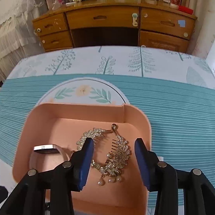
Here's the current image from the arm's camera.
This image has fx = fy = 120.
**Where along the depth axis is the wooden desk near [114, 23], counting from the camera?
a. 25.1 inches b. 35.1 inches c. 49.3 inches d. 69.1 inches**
a

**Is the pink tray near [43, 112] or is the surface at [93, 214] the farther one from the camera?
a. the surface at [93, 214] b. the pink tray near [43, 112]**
b

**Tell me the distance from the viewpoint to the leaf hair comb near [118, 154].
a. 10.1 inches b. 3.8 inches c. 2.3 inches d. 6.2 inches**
d

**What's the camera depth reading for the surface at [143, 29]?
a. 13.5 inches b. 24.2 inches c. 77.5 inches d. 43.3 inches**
b

